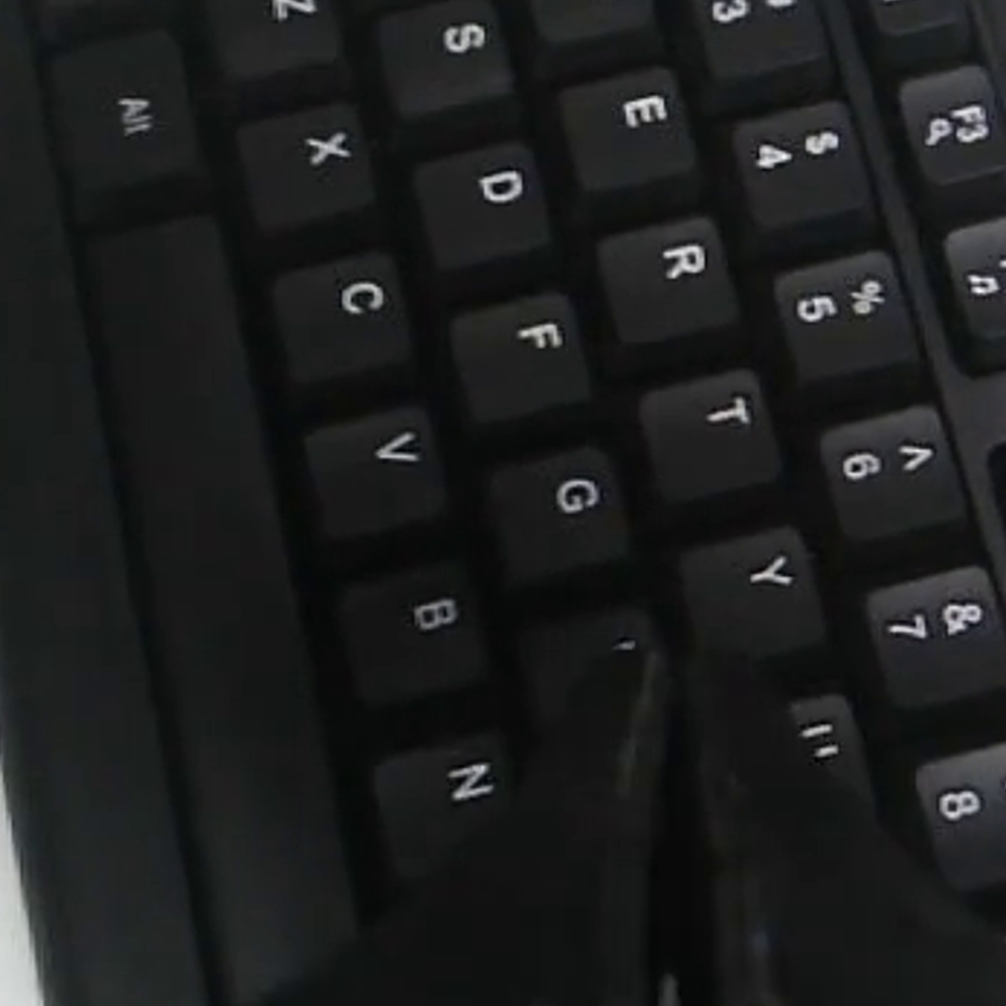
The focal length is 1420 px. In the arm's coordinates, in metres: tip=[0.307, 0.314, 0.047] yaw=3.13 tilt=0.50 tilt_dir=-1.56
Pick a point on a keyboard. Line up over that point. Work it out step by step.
Keyboard: at (459, 227)
Spot straight below the gripper: (667, 785)
Gap right in the image ≈ -0.025 m
Gap up in the image ≈ 0.063 m
Image right, in the arm's axes = (cos(yaw), sin(yaw)) = (cos(3.13), sin(3.13)) = (-1.000, 0.012)
Image up, in the arm's axes = (-sin(yaw), cos(yaw)) = (-0.012, -1.000)
Move = gap right × image right + gap up × image up = -0.025 × (-1.000, 0.012) + 0.063 × (-0.012, -1.000) = (0.024, -0.063) m
Goal = tip + move = (0.307, 0.314) + (0.024, -0.063) = (0.331, 0.251) m
Distance to move = √(0.024² + (-0.063)²) = 0.067 m
Lined up already (within 0.02 m)? 0.067 ≥ 0.02, so no
